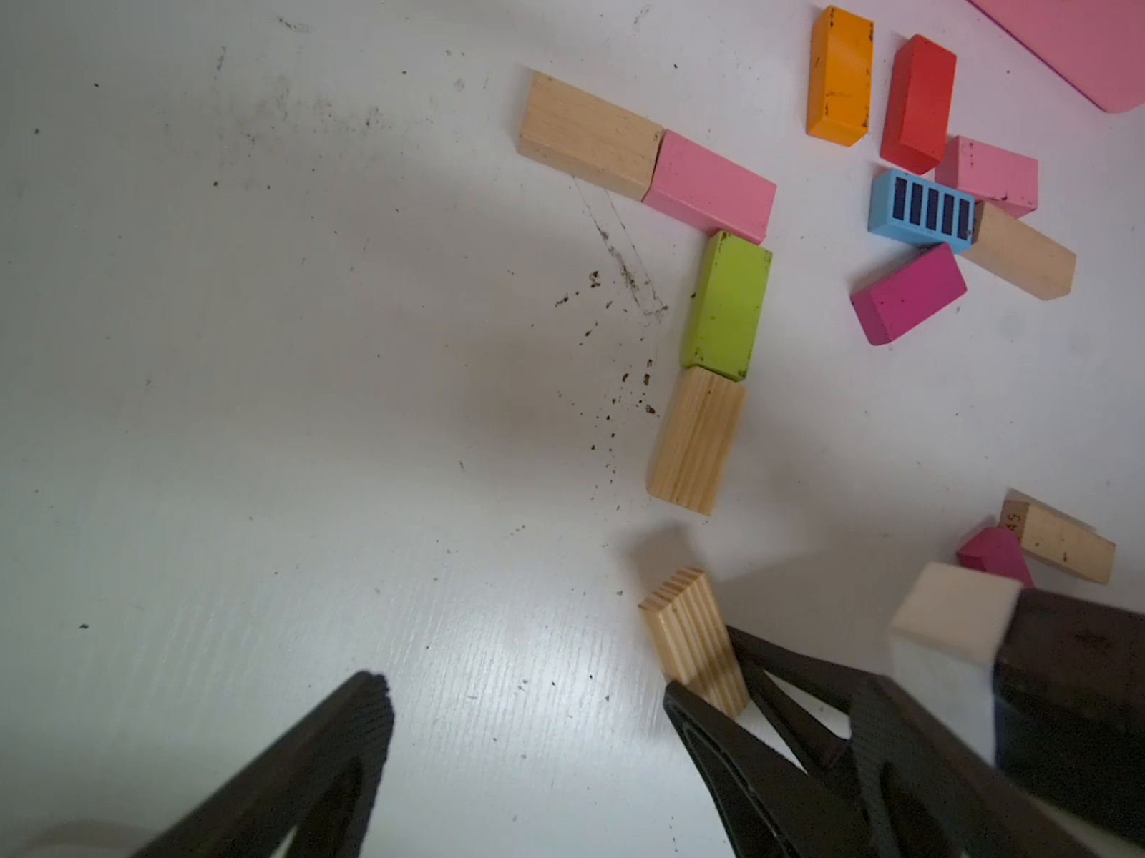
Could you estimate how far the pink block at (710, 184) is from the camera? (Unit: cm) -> I'd estimate 22.1 cm.
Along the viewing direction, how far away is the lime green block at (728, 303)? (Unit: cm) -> The camera is 22.1 cm from the lime green block at (728, 303).
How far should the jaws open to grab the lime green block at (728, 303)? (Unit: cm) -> About 3.3 cm across.
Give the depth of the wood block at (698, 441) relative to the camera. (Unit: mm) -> It's 216 mm away.
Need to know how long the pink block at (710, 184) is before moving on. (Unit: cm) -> It measures roughly 5.9 cm.
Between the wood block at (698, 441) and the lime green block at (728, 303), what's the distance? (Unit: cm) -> Somewhere around 6.1 cm.
